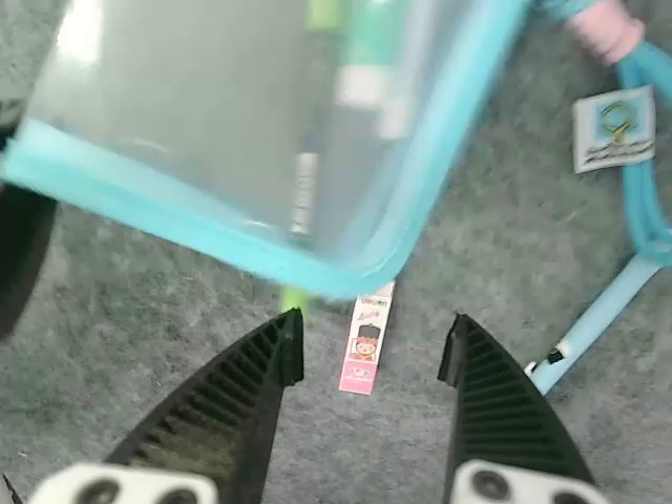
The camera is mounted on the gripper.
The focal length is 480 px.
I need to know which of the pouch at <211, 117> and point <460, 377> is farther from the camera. The pouch at <211, 117>
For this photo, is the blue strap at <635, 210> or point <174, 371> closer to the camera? The blue strap at <635, 210>
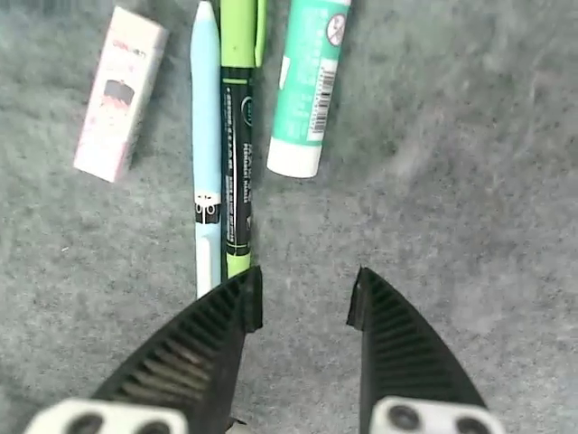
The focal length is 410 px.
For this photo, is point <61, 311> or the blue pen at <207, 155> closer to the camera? The blue pen at <207, 155>
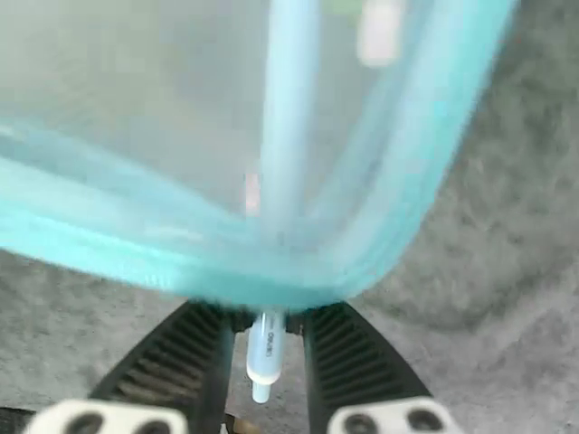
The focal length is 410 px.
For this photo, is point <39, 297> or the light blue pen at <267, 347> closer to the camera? The light blue pen at <267, 347>
